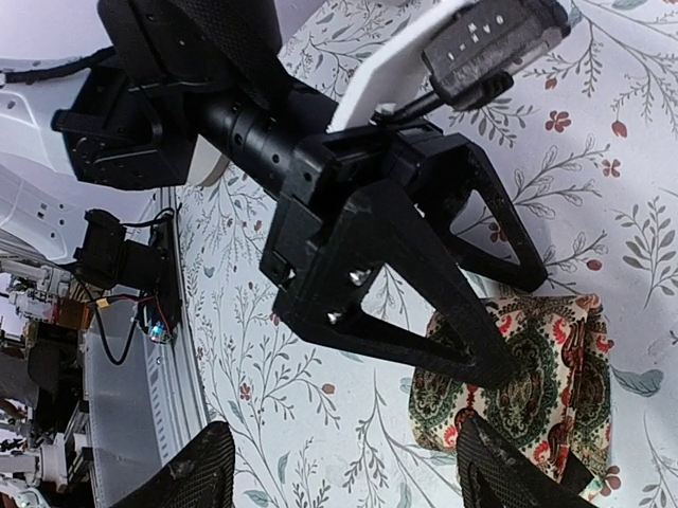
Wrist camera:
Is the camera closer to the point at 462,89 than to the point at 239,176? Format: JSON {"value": true}
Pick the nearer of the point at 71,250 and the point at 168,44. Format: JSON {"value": "point at 168,44"}
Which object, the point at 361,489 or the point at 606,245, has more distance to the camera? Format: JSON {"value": "point at 361,489"}
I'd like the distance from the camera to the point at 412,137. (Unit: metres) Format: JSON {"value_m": 0.14}
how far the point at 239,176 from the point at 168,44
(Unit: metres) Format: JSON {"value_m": 0.29}
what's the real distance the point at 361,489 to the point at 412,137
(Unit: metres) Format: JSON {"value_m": 0.20}
